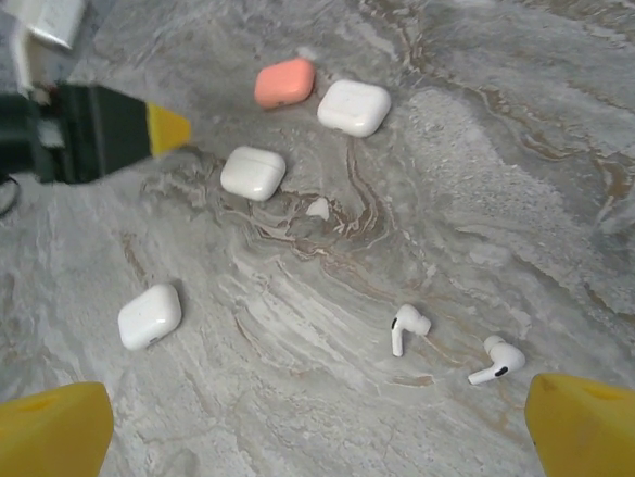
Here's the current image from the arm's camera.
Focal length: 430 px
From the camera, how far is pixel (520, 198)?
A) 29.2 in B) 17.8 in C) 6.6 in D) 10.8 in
D
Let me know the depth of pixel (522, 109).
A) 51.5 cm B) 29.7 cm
B
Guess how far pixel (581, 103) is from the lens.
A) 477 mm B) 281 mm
B
